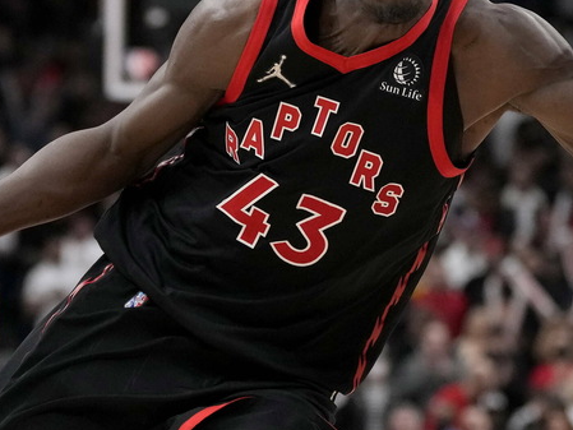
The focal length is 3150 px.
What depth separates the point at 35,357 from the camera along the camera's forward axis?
8.55 metres

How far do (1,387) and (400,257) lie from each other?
113cm

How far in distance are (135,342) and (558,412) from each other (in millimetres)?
9328

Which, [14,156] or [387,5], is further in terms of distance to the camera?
[14,156]

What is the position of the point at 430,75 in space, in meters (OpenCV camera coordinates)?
(0.38, -0.37, 8.36)

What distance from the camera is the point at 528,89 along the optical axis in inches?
335

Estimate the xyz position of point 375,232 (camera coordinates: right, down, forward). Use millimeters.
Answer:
(237, 48, 8368)

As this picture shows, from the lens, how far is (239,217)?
27.6 feet

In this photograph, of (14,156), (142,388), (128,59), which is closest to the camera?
(142,388)

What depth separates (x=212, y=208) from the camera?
8485mm

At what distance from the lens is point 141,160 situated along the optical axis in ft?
29.2

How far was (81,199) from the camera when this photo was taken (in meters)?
8.95

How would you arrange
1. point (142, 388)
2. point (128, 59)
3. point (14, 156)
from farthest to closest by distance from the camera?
point (14, 156) → point (128, 59) → point (142, 388)

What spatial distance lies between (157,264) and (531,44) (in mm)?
1181

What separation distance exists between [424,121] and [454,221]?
1600cm

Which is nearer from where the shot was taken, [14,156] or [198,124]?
[198,124]

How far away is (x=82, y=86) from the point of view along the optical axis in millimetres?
27263

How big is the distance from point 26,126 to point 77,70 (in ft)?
6.81

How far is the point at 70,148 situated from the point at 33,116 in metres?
17.7

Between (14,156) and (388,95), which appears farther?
(14,156)

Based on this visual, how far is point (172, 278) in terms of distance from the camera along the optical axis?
28.0ft

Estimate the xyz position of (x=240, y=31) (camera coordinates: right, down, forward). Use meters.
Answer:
(-0.12, -0.50, 8.54)

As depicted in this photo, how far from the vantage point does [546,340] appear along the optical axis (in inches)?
813
